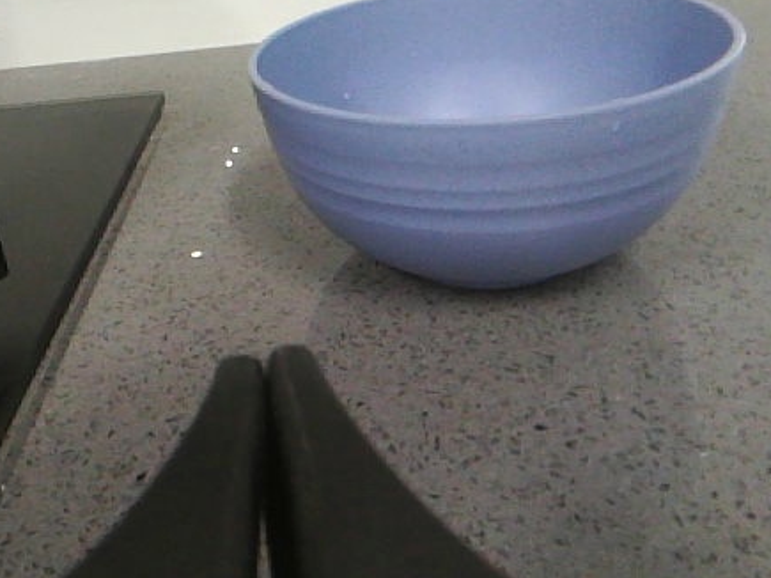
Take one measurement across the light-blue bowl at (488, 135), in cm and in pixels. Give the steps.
Physical size ≈ 12.2 cm
Edges: (270, 133), (713, 133)
Apparent size = 713 - 270 = 443 px
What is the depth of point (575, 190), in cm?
22.3
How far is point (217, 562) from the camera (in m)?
0.068
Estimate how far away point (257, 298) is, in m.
0.292
